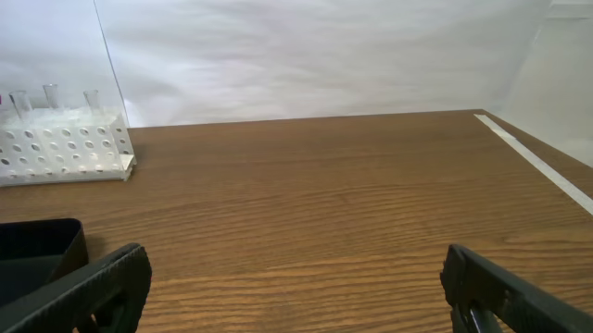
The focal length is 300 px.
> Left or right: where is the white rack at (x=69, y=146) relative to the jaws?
left
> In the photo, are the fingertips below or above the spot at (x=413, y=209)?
below
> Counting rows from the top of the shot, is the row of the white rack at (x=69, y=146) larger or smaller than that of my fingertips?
smaller
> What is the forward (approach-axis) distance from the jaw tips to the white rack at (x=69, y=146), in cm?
26.3
